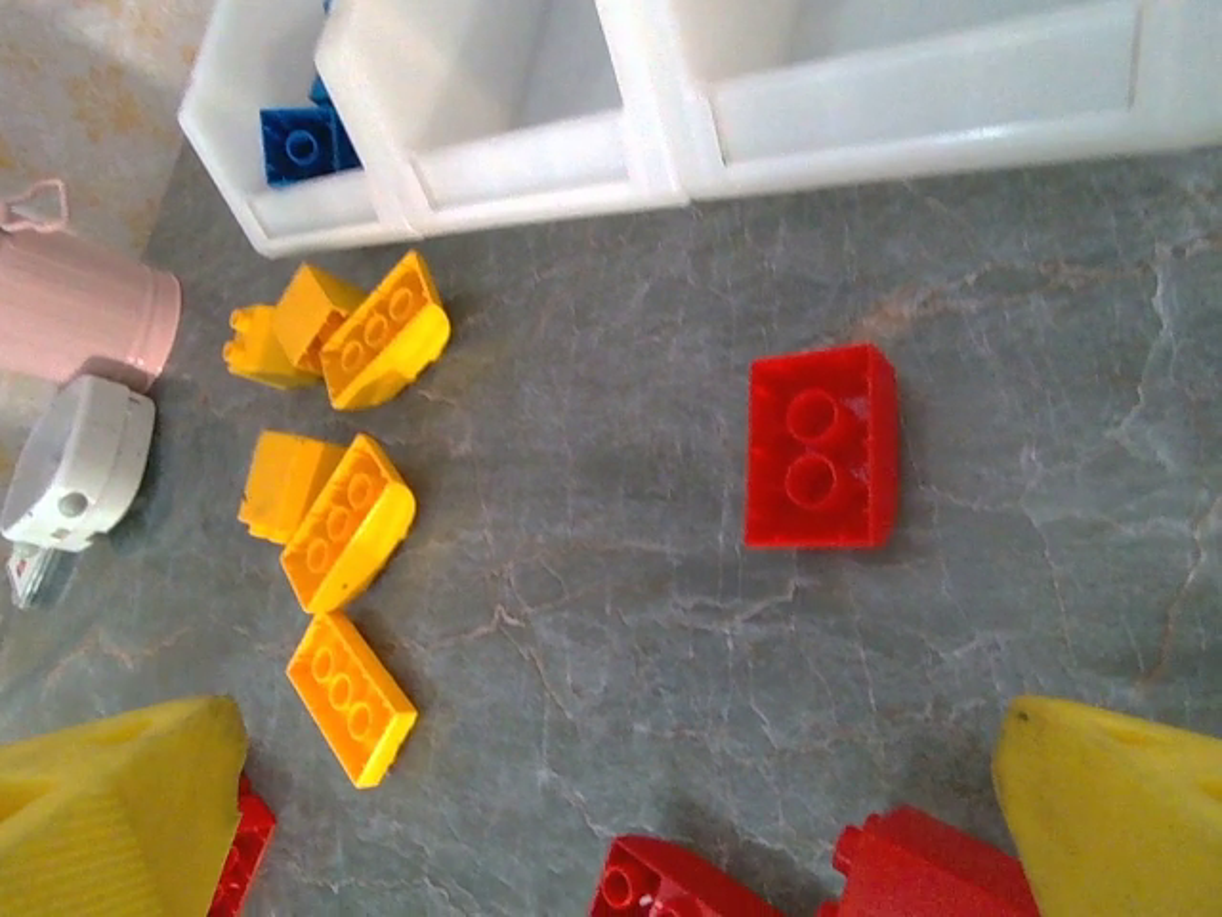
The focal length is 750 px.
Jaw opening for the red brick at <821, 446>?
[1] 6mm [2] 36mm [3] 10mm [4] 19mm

2

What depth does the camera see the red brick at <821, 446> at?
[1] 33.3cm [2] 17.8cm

2

